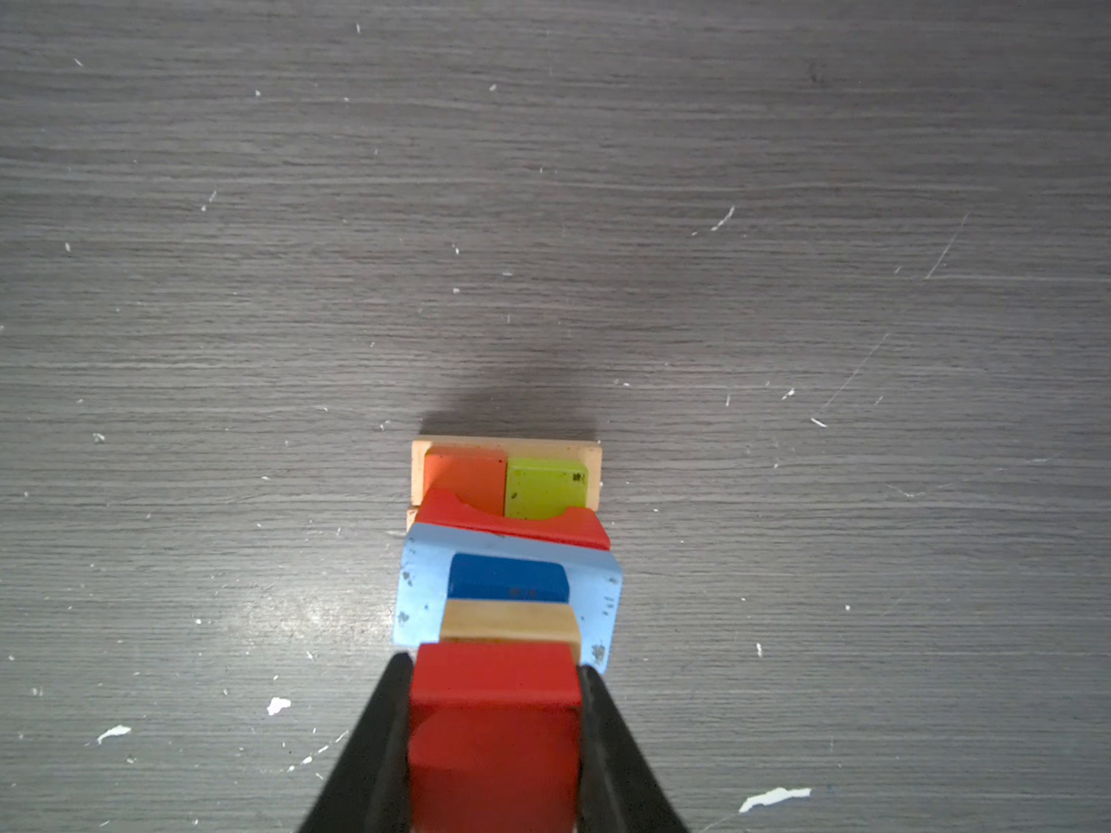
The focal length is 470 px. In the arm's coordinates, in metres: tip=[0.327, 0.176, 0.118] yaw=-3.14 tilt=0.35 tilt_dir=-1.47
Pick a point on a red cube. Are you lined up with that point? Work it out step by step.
Red cube: pixel (494, 720)
Spot straight below the gripper: (510, 683)
Error right in the image ≈ -0.001 m
Error up in the image ≈ 0.008 m, ignoring height (the point only appears below the landing spot because of the viewpoint)
Image right, in the arm's axes = (cos(yaw), sin(yaw)) = (cos(-3.14), sin(-3.14)) = (-1.000, -0.002)
Image up, in the arm's axes = (-sin(yaw), cos(yaw)) = (0.002, -1.000)
Move = error right × image right + error up × image up = -0.001 × (-1.000, -0.002) + 0.008 × (0.002, -1.000) = (0.001, -0.008) m
Target = tip + move = (0.327, 0.176) + (0.001, -0.008) = (0.328, 0.168) m
Distance to move = √(0.001² + (-0.008)²) = 0.008 m
Lined up (within 0.02 m)? 0.008 < 0.02, so yes
